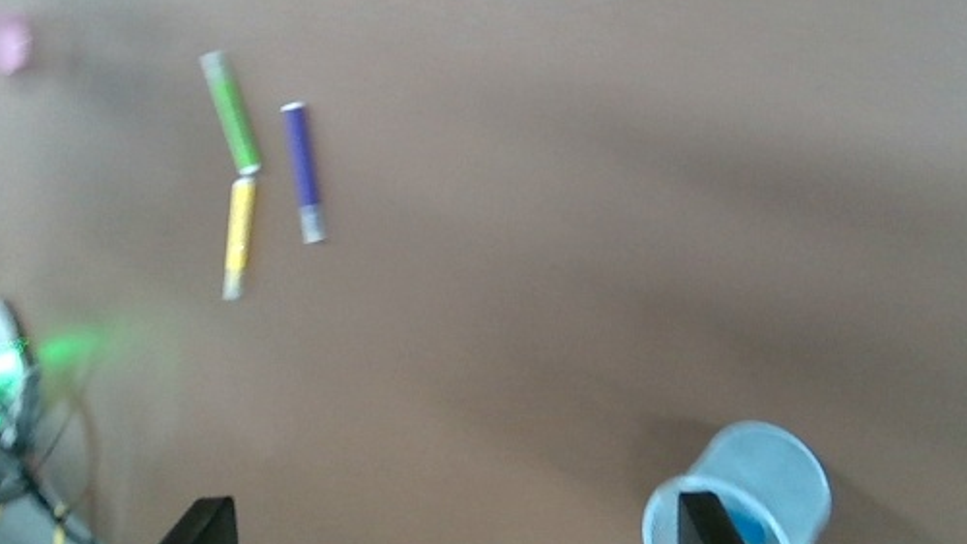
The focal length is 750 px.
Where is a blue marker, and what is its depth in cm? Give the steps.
Pixel: (294, 113)
Opposite edges: (292, 103), (315, 240)
Apparent size = √((315 - 292)² + (240 - 103)²) = 139 px
Real size ≈ 13.2 cm
Depth = focal length · real size / apparent size = 750 · 13.2 / 139 = 71.2 cm
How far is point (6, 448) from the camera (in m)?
1.122
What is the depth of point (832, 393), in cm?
47.0
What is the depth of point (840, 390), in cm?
46.8
